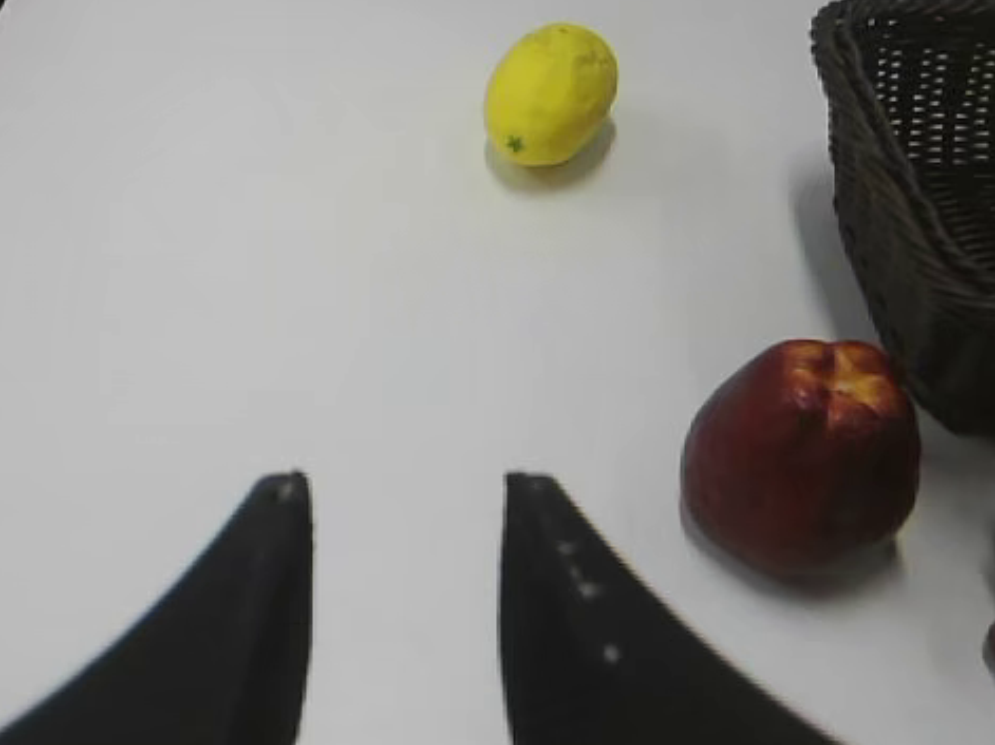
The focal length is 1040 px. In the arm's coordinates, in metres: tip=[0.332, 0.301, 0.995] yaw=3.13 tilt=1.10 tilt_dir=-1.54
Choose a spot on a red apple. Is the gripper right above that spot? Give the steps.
Red apple: pixel (803, 456)
Going straight down, the gripper lands: below the picture
Error right in the picture ≈ 0.112 m
Error up in the picture ≈ 0.116 m
Picture right, in the arm's axes = (cos(yaw), sin(yaw)) = (cos(3.13), sin(3.13)) = (-1.000, 0.012)
Picture up, in the arm's axes = (-sin(yaw), cos(yaw)) = (-0.012, -1.000)
Move = error right × picture right + error up × picture up = 0.112 × (-1.000, 0.012) + 0.116 × (-0.012, -1.000) = (-0.113, -0.115) m
Target = tip + move = (0.332, 0.301) + (-0.113, -0.115) = (0.219, 0.186) m
Distance to move = √((-0.113)² + (-0.115)²) = 0.161 m
Lined up (within 0.02 m)? 0.161 ≥ 0.02, so no
